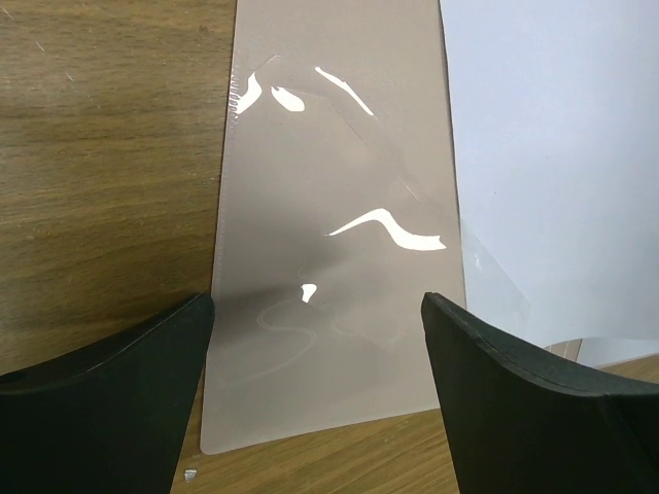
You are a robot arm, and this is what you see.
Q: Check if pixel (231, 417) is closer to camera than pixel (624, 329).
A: Yes
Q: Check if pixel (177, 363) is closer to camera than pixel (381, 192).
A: Yes
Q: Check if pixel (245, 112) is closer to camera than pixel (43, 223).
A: No
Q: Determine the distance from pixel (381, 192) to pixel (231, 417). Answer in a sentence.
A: It's about 117 millimeters.
